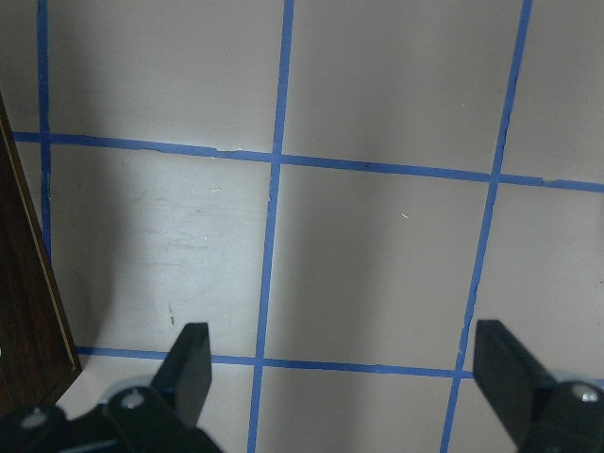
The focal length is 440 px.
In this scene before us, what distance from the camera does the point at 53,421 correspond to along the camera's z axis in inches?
3.74

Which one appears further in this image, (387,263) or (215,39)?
(387,263)

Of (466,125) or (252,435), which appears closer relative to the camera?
(466,125)

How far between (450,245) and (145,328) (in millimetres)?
354

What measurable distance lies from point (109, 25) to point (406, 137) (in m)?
0.315

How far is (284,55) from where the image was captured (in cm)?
44.2

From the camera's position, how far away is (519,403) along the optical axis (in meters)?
0.114

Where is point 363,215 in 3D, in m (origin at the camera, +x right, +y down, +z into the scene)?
(0.059, -0.010, 0.481)

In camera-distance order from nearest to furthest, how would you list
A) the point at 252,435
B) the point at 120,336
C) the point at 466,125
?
the point at 466,125, the point at 120,336, the point at 252,435

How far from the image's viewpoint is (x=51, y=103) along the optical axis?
44.2cm

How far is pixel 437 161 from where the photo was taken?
47.2cm

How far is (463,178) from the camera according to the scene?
47.7 cm

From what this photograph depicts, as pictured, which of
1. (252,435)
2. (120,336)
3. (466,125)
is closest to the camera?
(466,125)

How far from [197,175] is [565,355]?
18.82 inches

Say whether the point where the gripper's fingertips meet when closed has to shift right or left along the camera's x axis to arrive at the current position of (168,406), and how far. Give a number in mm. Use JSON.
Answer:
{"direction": "left", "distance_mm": 44}

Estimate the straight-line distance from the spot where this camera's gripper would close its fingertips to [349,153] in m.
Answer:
0.328

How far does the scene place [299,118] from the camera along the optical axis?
17.93 inches

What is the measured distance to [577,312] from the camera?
0.517 meters

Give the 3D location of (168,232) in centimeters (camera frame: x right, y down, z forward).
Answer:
(-15.2, 0.8, 47.5)

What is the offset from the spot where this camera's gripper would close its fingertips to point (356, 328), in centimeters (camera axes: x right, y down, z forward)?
(4.2, 8.1, 35.0)

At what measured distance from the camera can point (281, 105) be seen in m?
0.452

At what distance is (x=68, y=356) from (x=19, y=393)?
87mm

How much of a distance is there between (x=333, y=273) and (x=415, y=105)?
0.655 feet

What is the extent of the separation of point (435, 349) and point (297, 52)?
366mm

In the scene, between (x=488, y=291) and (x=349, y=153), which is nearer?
(x=349, y=153)

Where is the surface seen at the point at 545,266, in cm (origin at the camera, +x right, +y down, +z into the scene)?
(26.8, 4.8, 50.3)

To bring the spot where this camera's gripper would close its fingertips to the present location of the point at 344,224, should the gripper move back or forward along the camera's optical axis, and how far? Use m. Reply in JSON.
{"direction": "forward", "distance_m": 0.323}
